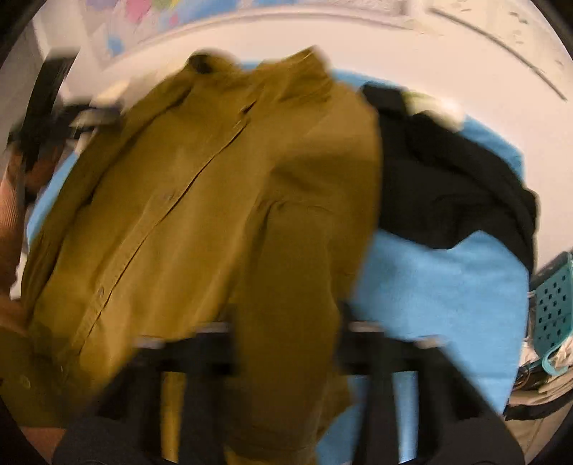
| distance camera to the spot at (141, 204) | 19.7 centimetres |
| distance camera to the mustard shirt at pixel (201, 200) | 18.8 centimetres |
| distance camera to the spot at (397, 259) | 15.6 centimetres |
